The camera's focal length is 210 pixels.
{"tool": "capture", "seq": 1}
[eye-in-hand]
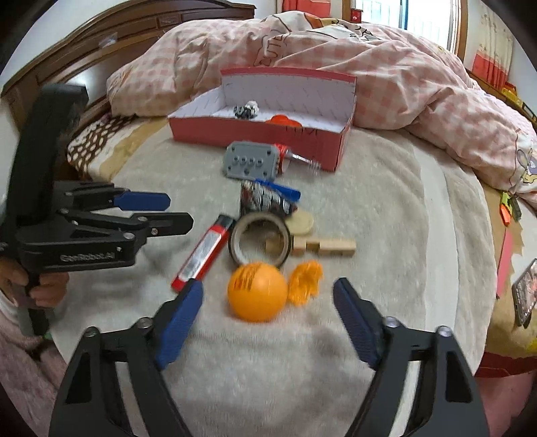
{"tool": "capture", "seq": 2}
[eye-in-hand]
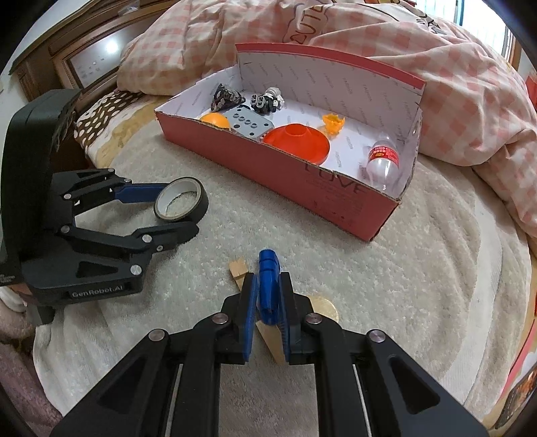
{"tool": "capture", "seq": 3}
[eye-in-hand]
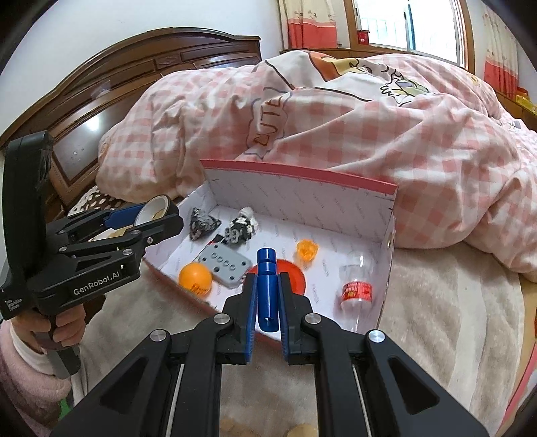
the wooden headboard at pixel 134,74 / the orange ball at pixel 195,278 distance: 114 cm
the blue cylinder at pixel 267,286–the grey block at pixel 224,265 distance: 14 cm
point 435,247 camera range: 20 cm
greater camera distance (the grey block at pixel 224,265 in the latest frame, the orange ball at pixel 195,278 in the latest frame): the grey block
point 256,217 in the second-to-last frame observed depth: 17 cm
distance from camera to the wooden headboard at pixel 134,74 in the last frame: 68 cm
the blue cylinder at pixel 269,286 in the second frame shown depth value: 12 cm
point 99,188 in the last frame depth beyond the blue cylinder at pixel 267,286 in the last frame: 29 cm
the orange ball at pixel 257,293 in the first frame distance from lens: 12 cm
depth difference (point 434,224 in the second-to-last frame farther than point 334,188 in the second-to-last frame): 2 cm
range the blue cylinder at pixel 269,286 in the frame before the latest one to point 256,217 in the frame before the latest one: 7 cm
